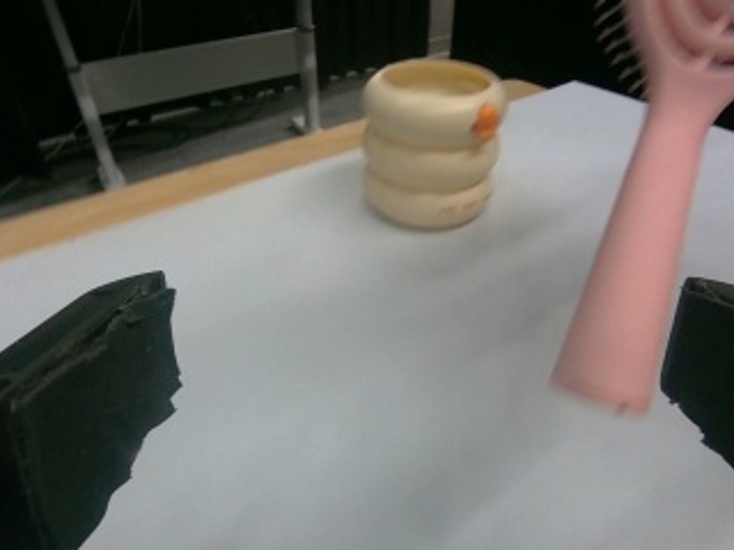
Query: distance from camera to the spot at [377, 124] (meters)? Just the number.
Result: 0.343
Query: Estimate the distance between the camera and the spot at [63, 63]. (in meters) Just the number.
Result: 1.405
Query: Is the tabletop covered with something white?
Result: Yes, a white surface covers most of the table.
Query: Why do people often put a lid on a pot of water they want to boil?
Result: The lid traps heat, so the water boils faster.
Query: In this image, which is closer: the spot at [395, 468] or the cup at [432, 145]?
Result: spot at [395, 468]
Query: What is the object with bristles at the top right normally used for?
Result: It is normally used for brushing and detangling hair.
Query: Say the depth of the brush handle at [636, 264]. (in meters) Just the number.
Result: 0.160
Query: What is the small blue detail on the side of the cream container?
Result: The small detail is orange, not blue.
